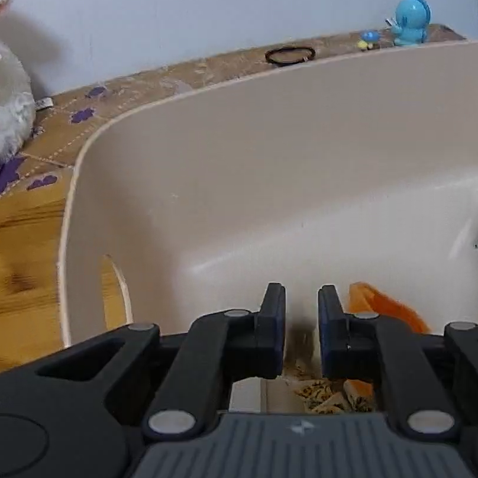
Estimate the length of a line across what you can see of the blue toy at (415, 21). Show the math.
Real size ≈ 4.8 cm
Edges: (393, 17), (430, 24)
Size in pixels = √((430 - 393)² + (24 - 17)²) = 38 px
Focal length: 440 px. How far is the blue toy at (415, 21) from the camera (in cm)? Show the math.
Distance from the camera = focal length · real size / size in pixels = 440 · 4.8 / 38 = 55.6 cm
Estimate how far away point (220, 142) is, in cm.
24.4
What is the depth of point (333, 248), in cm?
29.0
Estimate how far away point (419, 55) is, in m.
0.264
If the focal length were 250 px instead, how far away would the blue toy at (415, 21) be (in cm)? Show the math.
Distance from the camera = focal length · real size / size in pixels = 250 · 4.8 / 38 = 31.6 cm
